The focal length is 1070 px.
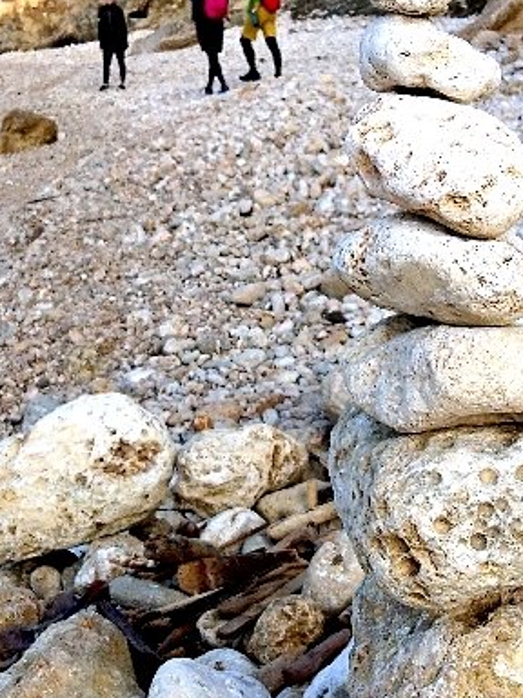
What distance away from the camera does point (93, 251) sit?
915 cm

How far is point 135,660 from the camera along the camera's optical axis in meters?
4.06

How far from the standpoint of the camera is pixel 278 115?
11345 mm

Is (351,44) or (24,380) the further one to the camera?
(351,44)

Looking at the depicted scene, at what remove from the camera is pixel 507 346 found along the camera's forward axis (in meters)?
2.66

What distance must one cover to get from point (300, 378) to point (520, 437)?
410 centimetres

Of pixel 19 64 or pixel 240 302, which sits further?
pixel 19 64

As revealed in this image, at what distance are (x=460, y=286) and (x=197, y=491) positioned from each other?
277cm

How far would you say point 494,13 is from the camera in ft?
43.3

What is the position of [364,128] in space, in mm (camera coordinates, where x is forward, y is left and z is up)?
(2876, -275, 592)

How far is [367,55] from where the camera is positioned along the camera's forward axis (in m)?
3.06

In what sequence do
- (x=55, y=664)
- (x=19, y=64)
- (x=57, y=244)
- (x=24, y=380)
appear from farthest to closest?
1. (x=19, y=64)
2. (x=57, y=244)
3. (x=24, y=380)
4. (x=55, y=664)

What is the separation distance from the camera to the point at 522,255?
2779mm

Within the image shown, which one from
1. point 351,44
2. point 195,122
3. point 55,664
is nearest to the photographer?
point 55,664

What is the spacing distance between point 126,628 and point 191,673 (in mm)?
603

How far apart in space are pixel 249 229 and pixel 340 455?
19.8ft

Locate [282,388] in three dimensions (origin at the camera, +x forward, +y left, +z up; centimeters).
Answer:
(664, -13, -24)

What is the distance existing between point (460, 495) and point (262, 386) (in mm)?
4237

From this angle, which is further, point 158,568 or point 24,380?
point 24,380

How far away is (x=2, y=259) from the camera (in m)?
9.52

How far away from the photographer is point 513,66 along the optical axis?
11.8 m

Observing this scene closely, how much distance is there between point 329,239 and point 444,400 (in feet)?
19.8

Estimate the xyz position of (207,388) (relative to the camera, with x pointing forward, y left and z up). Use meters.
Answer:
(6.88, 0.34, -0.25)
